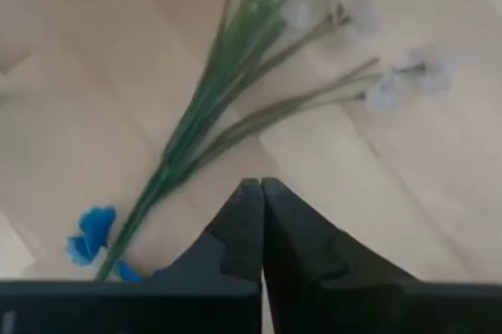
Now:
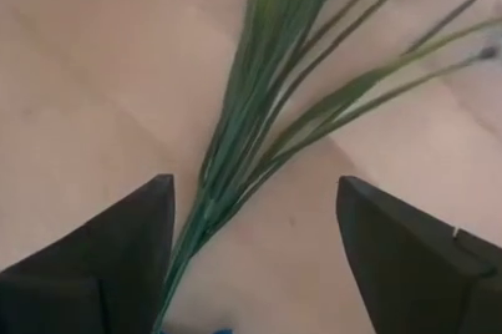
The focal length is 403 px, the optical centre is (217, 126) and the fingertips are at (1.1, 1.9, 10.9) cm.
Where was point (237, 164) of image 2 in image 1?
[189, 146]
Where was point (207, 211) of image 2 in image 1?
[164, 174]
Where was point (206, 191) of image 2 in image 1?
[165, 160]
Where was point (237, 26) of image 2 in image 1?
[206, 57]
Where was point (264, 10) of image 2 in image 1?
[225, 49]
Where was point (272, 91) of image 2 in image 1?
[221, 103]
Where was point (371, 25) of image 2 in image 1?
[298, 67]
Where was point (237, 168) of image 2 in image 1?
[189, 149]
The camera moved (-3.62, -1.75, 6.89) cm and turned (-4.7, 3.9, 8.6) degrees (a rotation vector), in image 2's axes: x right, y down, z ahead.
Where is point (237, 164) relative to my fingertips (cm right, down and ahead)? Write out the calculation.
In image 1: (189, 146)
Lens distortion: small
With the camera's turn undone = (189, 146) rotated by (4.7, -3.9, -8.6) degrees = (162, 119)
Disparity in x = 162 - 237 = -75 px
Pixels from centre = 162 - 217 = -55 px
Depth = (focal length · move right - pixels from centre · move ahead) / disparity = (403 · (-3.62) - (-55) · 6.89) / (-75) = (-1458.86 - (-378.95)) / (-75) = -1079.91 / (-75) = 14.4 cm
Right of the camera = (x - centre x) · depth / focal length = (237 - 217) · 14.4 / 403 = 0.7 cm
Down from the camera = (y - centre y) · depth / focal length = (164 - 126) · 14.4 / 403 = 1.4 cm
From the fingertips = (right, down, depth) - fingertips = (0.7, 1.4, 14.4) - (1.1, 1.9, 10.9) = (-0.4, -0.5, 3.5) cm
If I closed now, would that point be between the fingertips? no
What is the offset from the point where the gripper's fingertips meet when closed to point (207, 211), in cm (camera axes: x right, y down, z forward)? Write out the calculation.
In image 1: (164, 174)
Lens distortion: small
With the camera's turn undone = (164, 174) rotated by (4.7, -3.9, -8.6) degrees = (142, 151)
Disparity in x = 142 - 207 = -65 px
Pixels from centre = 142 - 217 = -75 px
Depth = (focal length · move right - pixels from centre · move ahead) / disparity = (403 · (-3.62) - (-75) · 6.89) / (-65) = (-1458.86 - (-516.75)) / (-65) = -942.11 / (-65) = 14.5 cm
Right of the camera = (x - centre x) · depth / focal length = (207 - 217) · 14.5 / 403 = -0.4 cm
Down from the camera = (y - centre y) · depth / focal length = (211 - 126) · 14.5 / 403 = 3.1 cm
From the fingertips = (right, down, depth) - fingertips = (-0.4, 3.1, 14.5) - (1.1, 1.9, 10.9) = (-1.5, 1.2, 3.6) cm
If I closed now, would that point be between the fingertips? no
